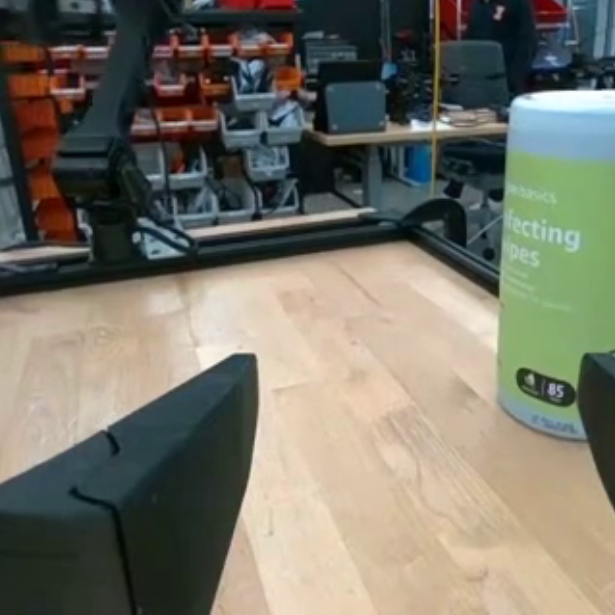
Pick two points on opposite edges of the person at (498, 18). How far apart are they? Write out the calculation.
True size ≈ 34.6 cm
Endpoints: (469, 16), (534, 22)
Apparent size = √((534 − 469)² + (22 − 16)²) = 65 px
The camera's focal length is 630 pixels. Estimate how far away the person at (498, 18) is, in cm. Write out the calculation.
Depth = focal length × true size / apparent size = 630 × 34.6 / 65 = 335.4 cm
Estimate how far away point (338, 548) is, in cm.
32.7
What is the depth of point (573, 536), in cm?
32.9
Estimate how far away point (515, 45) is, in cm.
332.6
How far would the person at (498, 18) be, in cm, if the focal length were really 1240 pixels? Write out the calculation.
Depth = focal length × true size / apparent size = 1240 × 34.6 / 65 = 660.1 cm
